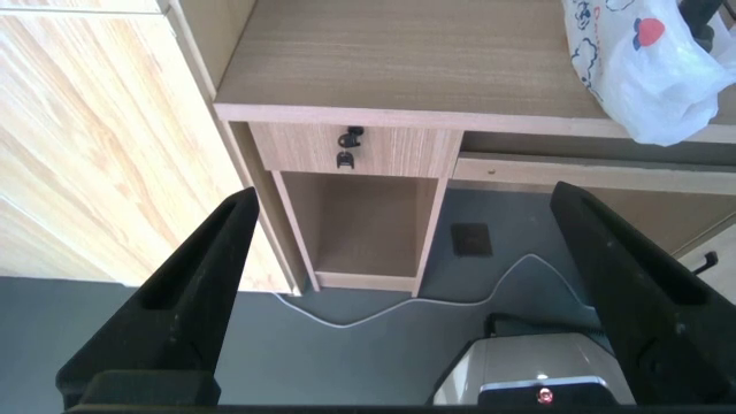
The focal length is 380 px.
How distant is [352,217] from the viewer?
101.3cm

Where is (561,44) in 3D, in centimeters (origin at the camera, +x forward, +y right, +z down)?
(51.0, 26.9, -22.9)

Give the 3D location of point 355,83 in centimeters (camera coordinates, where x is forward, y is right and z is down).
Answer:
(46.2, -1.1, -15.8)

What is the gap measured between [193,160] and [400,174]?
0.978 ft

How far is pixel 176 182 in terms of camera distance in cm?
58.6

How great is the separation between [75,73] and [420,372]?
86.8 centimetres

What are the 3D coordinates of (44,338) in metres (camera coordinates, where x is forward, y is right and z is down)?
(0.956, -0.812, 0.322)

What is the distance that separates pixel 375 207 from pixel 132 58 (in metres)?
0.700

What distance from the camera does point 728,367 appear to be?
0.221 feet

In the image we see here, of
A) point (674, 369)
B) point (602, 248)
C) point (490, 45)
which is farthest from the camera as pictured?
point (490, 45)

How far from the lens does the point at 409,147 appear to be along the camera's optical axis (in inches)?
20.02

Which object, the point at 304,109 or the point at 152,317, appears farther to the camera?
the point at 304,109

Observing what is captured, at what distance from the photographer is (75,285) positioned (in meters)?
1.034

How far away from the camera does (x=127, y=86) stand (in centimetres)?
44.0

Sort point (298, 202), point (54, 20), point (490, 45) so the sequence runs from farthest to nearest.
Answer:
1. point (298, 202)
2. point (490, 45)
3. point (54, 20)

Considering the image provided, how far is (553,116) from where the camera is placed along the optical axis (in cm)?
43.2

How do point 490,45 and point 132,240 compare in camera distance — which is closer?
point 490,45

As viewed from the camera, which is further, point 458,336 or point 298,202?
point 458,336

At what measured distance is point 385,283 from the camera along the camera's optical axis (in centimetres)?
96.0

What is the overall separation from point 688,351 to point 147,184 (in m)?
0.668

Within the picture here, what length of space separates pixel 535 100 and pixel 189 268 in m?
0.454

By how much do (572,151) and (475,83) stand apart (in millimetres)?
187

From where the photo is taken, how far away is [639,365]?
0.289 ft
